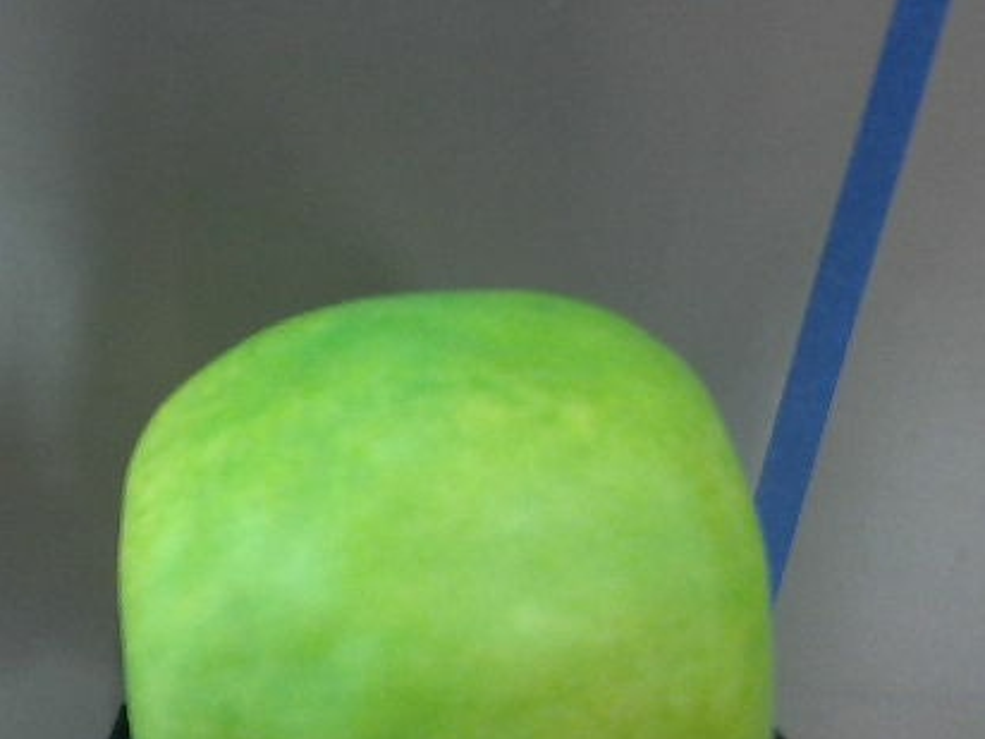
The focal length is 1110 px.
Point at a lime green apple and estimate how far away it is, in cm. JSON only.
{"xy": [445, 603], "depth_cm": 10.7}
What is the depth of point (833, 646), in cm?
20.4
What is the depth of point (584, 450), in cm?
11.5
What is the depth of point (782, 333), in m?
0.18
